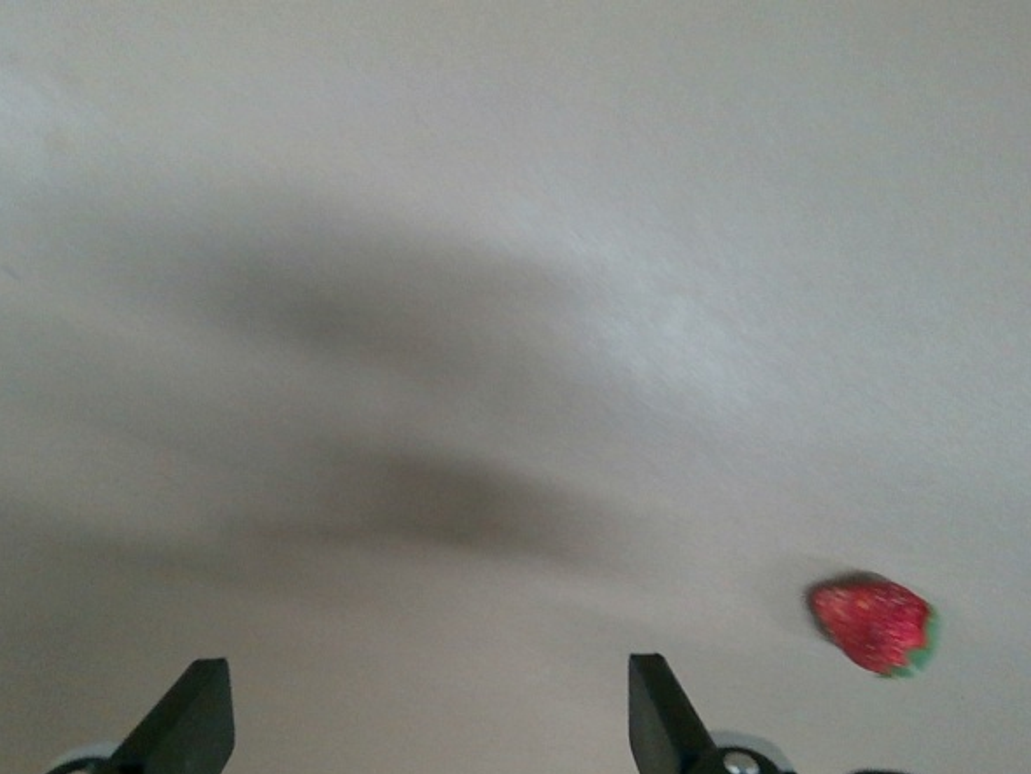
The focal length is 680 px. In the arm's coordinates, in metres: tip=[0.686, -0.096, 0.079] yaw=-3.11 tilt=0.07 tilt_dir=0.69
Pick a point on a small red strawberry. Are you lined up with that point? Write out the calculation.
Small red strawberry: at (885, 628)
Spot straight below the gripper: (457, 549)
Gap right in the picture ≈ 0.146 m
Gap up in the picture ≈ -0.022 m
Picture right, in the arm's axes = (cos(yaw), sin(yaw)) = (cos(-3.11), sin(-3.11)) = (-1.000, -0.032)
Picture up, in the arm's axes = (-sin(yaw), cos(yaw)) = (0.032, -1.000)
Move = gap right × picture right + gap up × picture up = 0.146 × (-1.000, -0.032) + (-0.022) × (0.032, -1.000) = (-0.147, 0.017) m
Target = tip + move = (0.686, -0.096) + (-0.147, 0.017) = (0.539, -0.079) m
Length of the move = √((-0.147)² + 0.017²) = 0.148 m
Lined up (within 0.02 m)? 0.148 ≥ 0.02, so no
